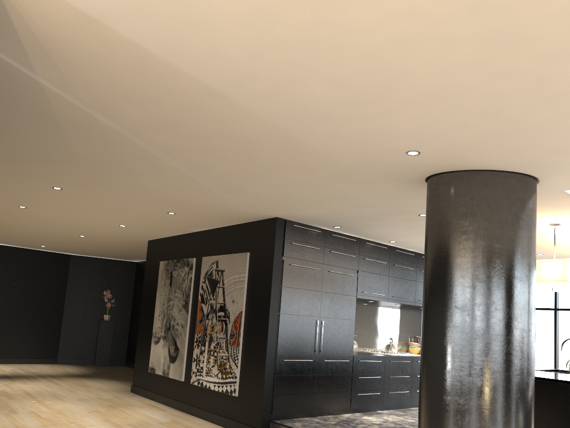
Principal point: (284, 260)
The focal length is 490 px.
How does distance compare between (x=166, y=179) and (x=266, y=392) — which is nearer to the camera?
(x=166, y=179)

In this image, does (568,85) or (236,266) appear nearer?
(568,85)

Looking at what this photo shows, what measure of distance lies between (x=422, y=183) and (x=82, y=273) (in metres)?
10.4

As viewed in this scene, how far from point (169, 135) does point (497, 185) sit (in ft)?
8.47

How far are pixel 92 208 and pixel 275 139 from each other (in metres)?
3.89

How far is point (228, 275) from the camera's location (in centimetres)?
681

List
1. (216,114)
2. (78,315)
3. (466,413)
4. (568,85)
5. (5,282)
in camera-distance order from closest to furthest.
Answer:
(568,85) < (216,114) < (466,413) < (5,282) < (78,315)

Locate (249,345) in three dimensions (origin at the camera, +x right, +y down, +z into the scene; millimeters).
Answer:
(-460, 1083, 6293)

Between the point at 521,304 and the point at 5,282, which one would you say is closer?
the point at 521,304

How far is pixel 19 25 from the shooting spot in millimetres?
2364

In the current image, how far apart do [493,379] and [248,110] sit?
265cm

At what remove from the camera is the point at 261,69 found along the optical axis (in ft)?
8.57

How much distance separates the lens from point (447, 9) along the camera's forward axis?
6.60 feet

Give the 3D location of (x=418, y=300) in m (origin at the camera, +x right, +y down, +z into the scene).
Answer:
(2.20, 0.64, 8.08)

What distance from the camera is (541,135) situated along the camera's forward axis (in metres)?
3.17

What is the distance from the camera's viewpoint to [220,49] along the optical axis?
2445 mm

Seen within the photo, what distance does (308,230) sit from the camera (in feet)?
21.4

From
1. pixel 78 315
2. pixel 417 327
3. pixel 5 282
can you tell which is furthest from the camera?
pixel 78 315

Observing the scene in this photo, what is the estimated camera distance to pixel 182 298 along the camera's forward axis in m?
7.70

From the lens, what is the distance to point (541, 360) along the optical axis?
9224mm

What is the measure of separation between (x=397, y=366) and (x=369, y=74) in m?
5.84

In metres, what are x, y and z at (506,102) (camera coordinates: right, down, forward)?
(1.25, -0.89, 2.77)

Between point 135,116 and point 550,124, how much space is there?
8.78ft
